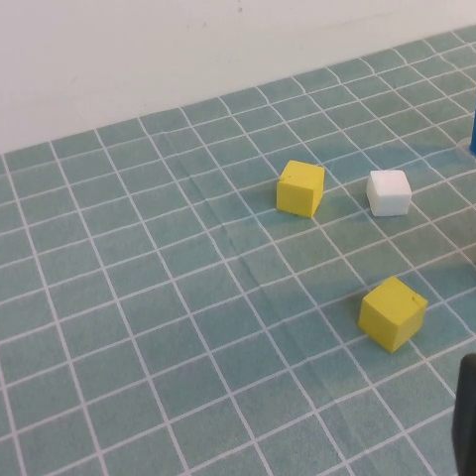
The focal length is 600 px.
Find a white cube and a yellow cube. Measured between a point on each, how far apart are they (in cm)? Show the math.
White cube: pixel (389, 193), depth ≈ 54.8 cm
Yellow cube: pixel (394, 309), depth ≈ 44.7 cm
Offset across the image ≈ 9.6 cm
Depth offset = 54.8 − 44.7 = 10.1 cm
Total distance = √(offset across the image² + depth offset²) = √(9.6² + 10.1²) = 13.9 cm
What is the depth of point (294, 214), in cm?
57.4
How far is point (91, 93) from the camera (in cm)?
64.3
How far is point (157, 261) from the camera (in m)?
0.53
